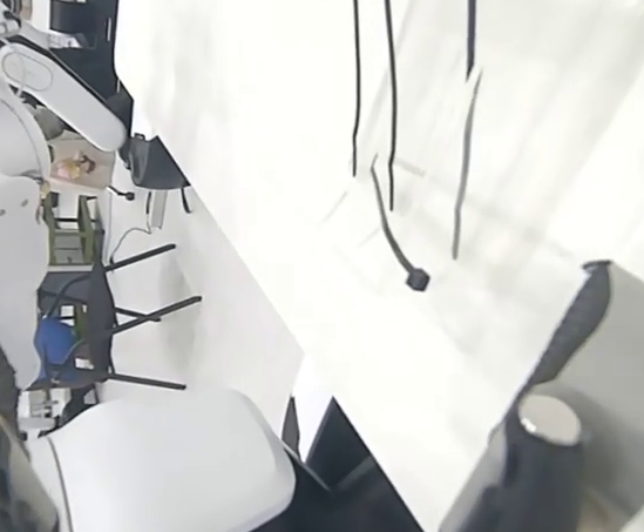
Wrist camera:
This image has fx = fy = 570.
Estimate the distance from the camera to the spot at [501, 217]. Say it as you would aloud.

Eighteen centimetres.

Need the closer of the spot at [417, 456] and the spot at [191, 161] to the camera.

The spot at [417, 456].

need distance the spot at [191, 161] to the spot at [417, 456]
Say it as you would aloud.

Thirty centimetres.

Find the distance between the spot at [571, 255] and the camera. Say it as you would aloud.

Sixteen centimetres.

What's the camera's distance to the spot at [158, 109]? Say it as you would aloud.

Fifty centimetres.

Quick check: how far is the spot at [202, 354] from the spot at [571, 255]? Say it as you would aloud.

Two hundred forty-one centimetres.

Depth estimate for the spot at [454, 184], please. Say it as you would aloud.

Nineteen centimetres.

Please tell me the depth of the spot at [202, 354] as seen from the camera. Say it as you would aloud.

Two hundred forty-five centimetres.

